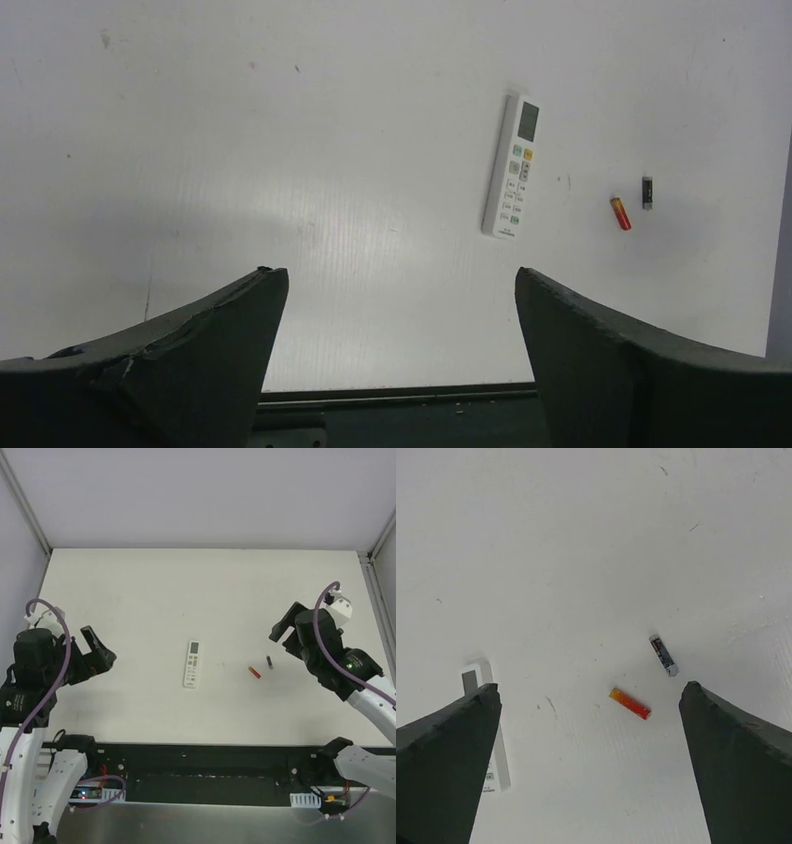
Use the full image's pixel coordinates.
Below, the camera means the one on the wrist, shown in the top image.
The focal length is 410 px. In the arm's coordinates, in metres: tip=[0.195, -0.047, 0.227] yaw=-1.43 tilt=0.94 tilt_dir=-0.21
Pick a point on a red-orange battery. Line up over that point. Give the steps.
Red-orange battery: at (619, 213)
Where the gripper would land: (292, 245)
Offset right in the image ≈ 0.383 m
Offset up in the image ≈ 0.033 m
Image right, in the arm's axes = (cos(yaw), sin(yaw)) = (cos(-1.43), sin(-1.43)) = (0.140, -0.990)
Image up, in the arm's axes = (-sin(yaw), cos(yaw)) = (0.990, 0.140)
Move = offset right * image right + offset up * image up = 0.383 * (0.140, -0.990) + 0.033 * (0.990, 0.140) = (0.086, -0.375) m
Target = tip + move = (0.195, -0.047) + (0.086, -0.375) = (0.281, -0.422) m
Distance to move = sqrt(0.086^2 + (-0.375)^2) = 0.385 m
Lined up already (within 0.02 m)? 0.385 >= 0.02, so no
